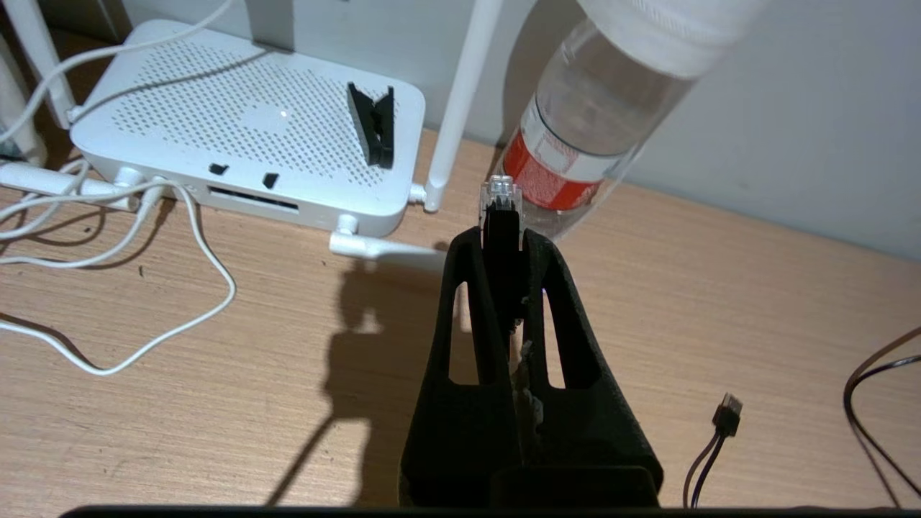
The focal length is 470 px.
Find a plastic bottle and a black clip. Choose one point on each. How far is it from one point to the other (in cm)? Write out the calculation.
Plastic bottle: pixel (583, 137), depth ≈ 24.4 cm
Black clip: pixel (373, 129), depth ≈ 31.6 cm
Offset in the image plane ≈ 12.5 cm
Depth offset = 31.6 − 24.4 = 7.2 cm
Straight-line distance = √(offset in the image plane² + depth offset²) = √(12.5² + 7.2²) = 14.4 cm
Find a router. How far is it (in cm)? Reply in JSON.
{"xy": [245, 121], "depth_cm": 30.5}
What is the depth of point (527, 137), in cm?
25.9
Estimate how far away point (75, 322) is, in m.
0.263
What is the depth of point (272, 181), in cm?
29.0
